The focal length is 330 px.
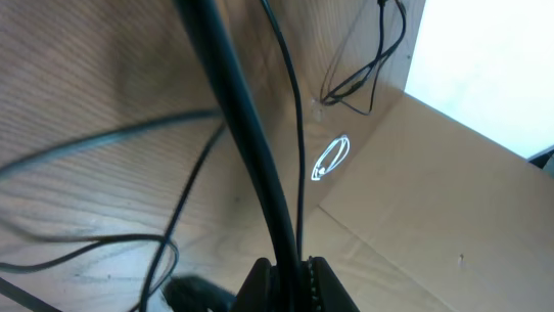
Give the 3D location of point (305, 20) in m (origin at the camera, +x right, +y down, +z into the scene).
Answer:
(0.027, -0.130, 0.318)

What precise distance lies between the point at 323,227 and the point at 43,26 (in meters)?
0.836

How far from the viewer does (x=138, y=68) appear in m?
0.201

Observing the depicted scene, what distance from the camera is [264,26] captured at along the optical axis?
27.3 centimetres

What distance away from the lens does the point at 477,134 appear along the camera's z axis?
34.37 inches

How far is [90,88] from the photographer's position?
18.4 centimetres

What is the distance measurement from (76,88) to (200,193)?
20.4cm

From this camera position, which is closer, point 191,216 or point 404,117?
point 191,216

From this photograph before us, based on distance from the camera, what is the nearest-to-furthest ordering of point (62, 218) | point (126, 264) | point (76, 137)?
1. point (76, 137)
2. point (62, 218)
3. point (126, 264)

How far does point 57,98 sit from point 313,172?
0.559m

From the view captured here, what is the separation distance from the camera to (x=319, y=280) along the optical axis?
0.072m

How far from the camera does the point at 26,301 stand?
0.810 ft

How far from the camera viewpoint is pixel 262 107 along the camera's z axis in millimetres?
358

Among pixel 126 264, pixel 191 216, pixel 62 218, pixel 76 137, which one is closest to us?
pixel 76 137

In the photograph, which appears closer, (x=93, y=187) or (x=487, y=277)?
(x=93, y=187)

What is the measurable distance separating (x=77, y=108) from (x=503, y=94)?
2.499ft

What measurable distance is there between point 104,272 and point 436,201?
2.614 ft

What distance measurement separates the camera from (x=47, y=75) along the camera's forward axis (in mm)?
161

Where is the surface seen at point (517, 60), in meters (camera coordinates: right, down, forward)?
(0.422, -0.167, 0.569)

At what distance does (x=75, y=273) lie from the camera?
0.898ft

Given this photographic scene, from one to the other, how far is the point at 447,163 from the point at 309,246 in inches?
16.94

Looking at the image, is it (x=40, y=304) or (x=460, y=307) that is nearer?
(x=40, y=304)

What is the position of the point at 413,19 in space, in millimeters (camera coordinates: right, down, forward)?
(252, -251, 604)
